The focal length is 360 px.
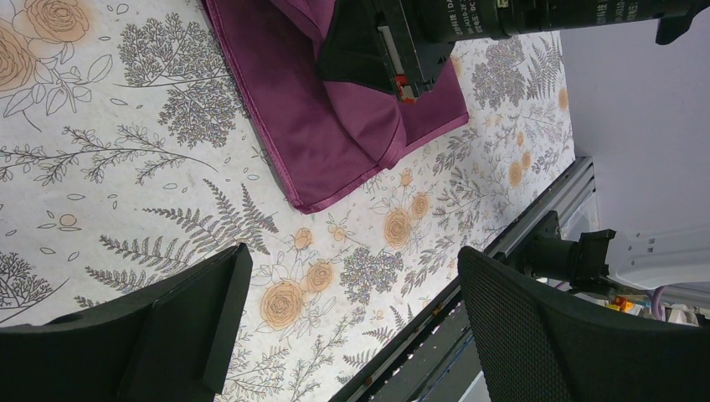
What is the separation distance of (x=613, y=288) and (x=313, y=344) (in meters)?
0.40

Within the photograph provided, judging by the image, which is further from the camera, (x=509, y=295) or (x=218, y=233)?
(x=218, y=233)

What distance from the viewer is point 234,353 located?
0.907 ft

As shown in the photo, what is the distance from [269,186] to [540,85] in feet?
1.66

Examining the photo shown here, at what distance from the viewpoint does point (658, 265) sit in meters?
0.38

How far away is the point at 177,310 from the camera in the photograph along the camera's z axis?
0.295 ft

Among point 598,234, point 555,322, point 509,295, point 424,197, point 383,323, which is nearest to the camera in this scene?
point 555,322

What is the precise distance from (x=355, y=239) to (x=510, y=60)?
37.1 centimetres

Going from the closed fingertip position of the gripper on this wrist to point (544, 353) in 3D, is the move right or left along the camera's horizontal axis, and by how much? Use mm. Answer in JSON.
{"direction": "right", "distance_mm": 44}

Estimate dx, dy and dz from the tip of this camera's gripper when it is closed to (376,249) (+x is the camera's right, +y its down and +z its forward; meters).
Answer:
(0.022, 0.027, 0.218)

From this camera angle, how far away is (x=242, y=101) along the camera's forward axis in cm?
27.0

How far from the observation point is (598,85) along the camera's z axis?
0.68 m

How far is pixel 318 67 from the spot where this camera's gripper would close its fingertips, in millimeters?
162

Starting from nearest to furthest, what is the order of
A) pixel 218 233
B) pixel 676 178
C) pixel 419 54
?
1. pixel 419 54
2. pixel 218 233
3. pixel 676 178

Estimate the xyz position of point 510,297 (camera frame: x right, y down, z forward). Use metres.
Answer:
(0.042, 0.025, 0.098)

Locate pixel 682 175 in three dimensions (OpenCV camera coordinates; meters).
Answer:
(0.596, -0.054, 0.651)

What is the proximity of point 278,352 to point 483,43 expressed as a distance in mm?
443

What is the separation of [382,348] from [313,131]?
0.771 ft

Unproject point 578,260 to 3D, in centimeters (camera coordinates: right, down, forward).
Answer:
(31.2, 7.8, 50.3)

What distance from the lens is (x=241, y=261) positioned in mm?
138

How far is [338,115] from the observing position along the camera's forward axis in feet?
1.02

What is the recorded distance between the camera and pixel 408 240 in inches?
15.61

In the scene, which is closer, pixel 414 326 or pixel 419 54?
pixel 419 54

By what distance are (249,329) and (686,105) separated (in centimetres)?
76.6

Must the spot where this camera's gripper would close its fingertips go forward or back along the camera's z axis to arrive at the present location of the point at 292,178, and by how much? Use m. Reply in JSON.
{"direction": "forward", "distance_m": 0.149}

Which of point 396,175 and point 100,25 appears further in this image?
point 396,175

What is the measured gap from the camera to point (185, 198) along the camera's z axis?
0.815 ft
